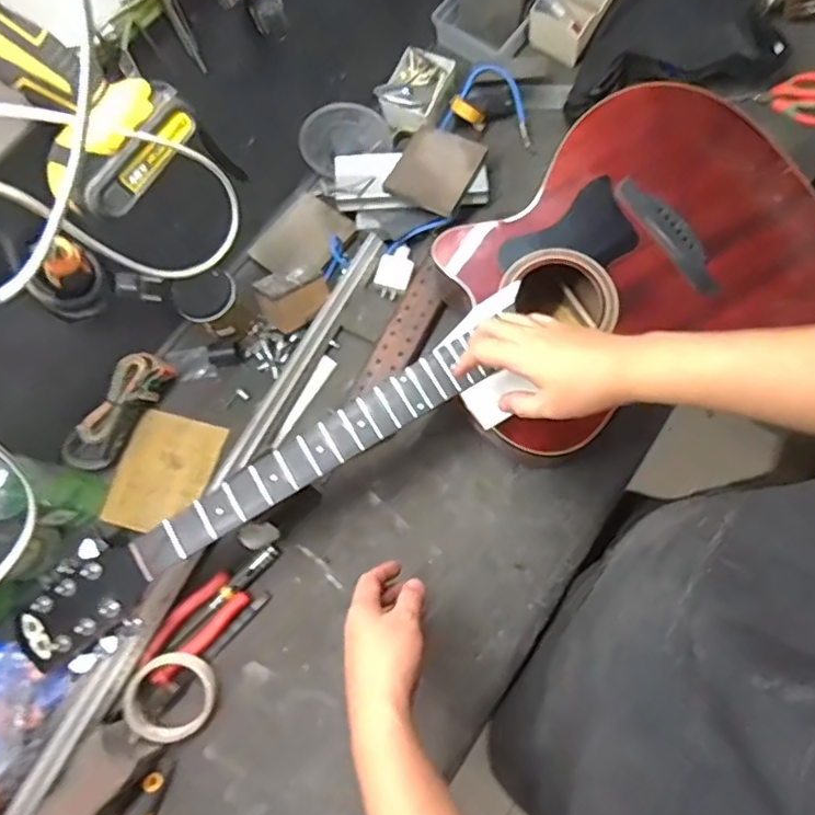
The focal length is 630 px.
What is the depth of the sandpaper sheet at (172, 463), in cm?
76.3
